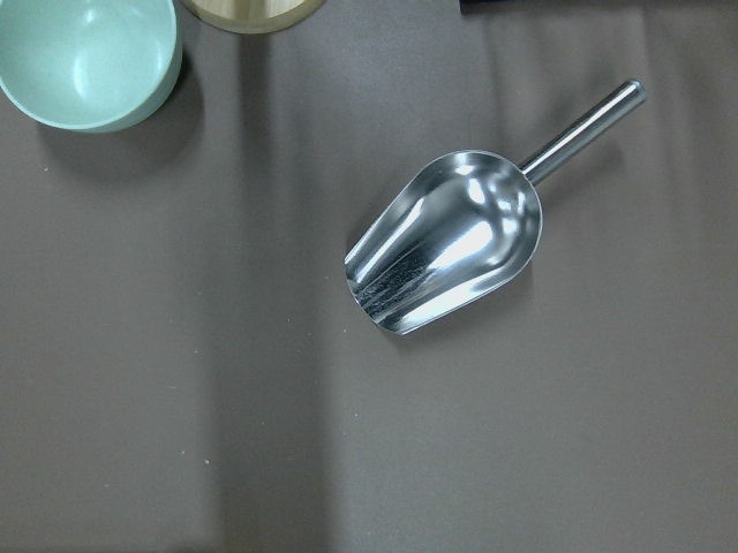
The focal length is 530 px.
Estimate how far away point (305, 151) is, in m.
0.414
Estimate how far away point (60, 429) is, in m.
0.408
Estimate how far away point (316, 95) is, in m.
0.416
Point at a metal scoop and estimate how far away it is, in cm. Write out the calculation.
Pixel: (457, 235)
Edge pixels: (476, 151), (531, 255)
Size in pixels = √((531 - 476)² + (255 - 151)²) = 118 px
Physical size ≈ 8.0 cm
Distance from the camera = focal length · physical size / size in pixels = 530 · 8.0 / 118 = 35.9 cm
